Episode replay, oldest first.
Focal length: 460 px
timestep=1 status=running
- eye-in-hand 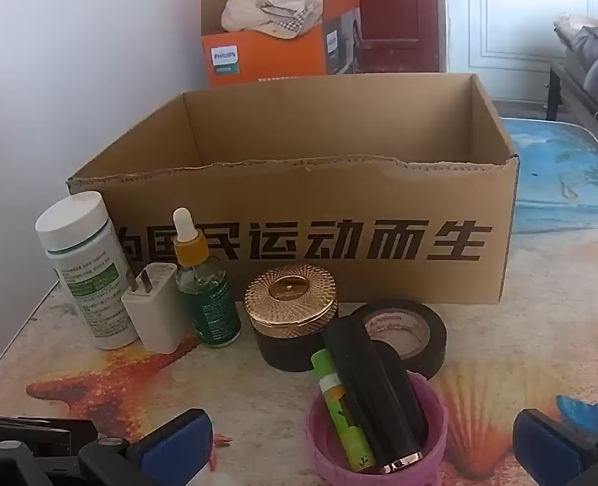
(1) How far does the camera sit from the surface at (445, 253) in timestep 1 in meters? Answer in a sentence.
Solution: The z-distance from the camera to the surface at (445, 253) in timestep 1 is 0.286 meters.
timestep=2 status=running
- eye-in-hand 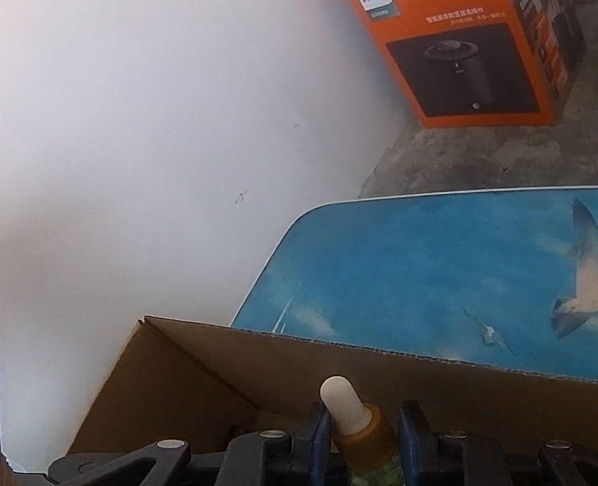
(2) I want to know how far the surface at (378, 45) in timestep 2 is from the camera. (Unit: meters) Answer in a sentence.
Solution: From the lens, the surface at (378, 45) in timestep 2 is about 1.163 meters away.
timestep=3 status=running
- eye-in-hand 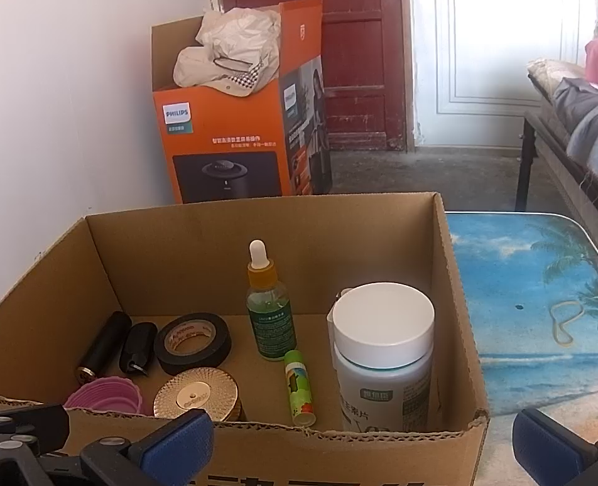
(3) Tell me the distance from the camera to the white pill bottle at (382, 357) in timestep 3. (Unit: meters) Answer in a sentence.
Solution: The photo places the white pill bottle at (382, 357) in timestep 3 at a depth of 0.208 meters.
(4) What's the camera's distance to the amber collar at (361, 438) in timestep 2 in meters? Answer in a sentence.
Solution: Measured from the camera, the amber collar at (361, 438) in timestep 2 is 0.119 meters away.
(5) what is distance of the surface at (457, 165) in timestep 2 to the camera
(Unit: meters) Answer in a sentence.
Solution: Looking through the camera, the surface at (457, 165) in timestep 2 is about 1.123 meters away.
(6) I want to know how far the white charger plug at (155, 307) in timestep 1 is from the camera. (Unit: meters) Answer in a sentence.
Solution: From where the picture was taken, the white charger plug at (155, 307) in timestep 1 is about 0.293 meters away.
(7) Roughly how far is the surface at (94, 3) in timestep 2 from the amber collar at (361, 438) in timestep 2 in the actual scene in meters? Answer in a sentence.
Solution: The actual distance between the surface at (94, 3) in timestep 2 and the amber collar at (361, 438) in timestep 2 is close to 0.913 meters.
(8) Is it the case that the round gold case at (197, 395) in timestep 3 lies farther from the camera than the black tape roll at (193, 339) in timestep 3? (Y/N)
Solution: N
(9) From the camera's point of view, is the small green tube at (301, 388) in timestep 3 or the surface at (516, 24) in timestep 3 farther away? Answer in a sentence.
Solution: Comparing the small green tube at (301, 388) in timestep 3 and the surface at (516, 24) in timestep 3, the more distant object is the surface at (516, 24) in timestep 3.
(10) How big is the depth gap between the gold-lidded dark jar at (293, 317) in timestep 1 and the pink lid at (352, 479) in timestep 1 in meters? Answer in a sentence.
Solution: Measured from the camera, the gold-lidded dark jar at (293, 317) in timestep 1 sits behind the pink lid at (352, 479) in timestep 1 by 0.064 meters.
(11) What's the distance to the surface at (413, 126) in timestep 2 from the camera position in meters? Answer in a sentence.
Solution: Measured from the camera, the surface at (413, 126) in timestep 2 is 1.364 meters away.
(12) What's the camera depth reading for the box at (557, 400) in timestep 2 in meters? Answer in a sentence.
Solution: Measured from the camera, the box at (557, 400) in timestep 2 is 0.110 meters away.
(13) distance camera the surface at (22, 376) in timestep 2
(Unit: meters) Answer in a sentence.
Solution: Along the camera's viewing axis, the surface at (22, 376) in timestep 2 is 0.688 meters out.
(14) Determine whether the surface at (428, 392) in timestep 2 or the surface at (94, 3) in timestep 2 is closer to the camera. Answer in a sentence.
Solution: Looking at the surface at (428, 392) in timestep 2 and the surface at (94, 3) in timestep 2, the camera sits closer to the surface at (428, 392) in timestep 2.
